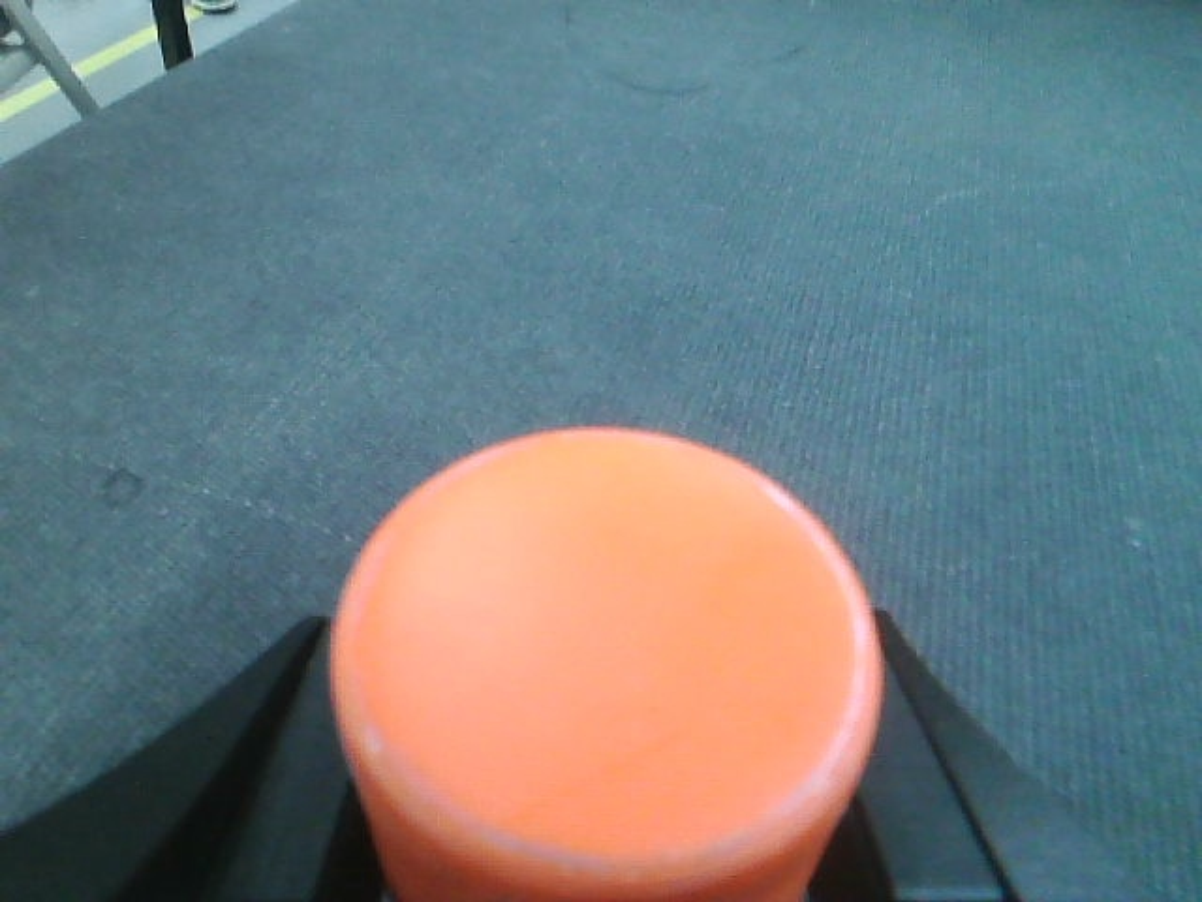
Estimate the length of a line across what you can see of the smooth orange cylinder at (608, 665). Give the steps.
Actual span ≈ 4.2 cm
Edges: (333, 665), (879, 665)
Span in pixels = 879 - 333 = 546 px
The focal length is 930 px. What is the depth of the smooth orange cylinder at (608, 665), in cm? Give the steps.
Depth = focal length * actual span / span in pixels = 930 * 4.2 / 546 = 7.2 cm
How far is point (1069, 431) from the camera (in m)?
0.211
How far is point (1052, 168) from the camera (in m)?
0.298
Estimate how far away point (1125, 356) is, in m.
0.233
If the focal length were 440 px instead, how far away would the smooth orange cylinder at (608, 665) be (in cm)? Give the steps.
Depth = focal length * actual span / span in pixels = 440 * 4.2 / 546 = 3.4 cm
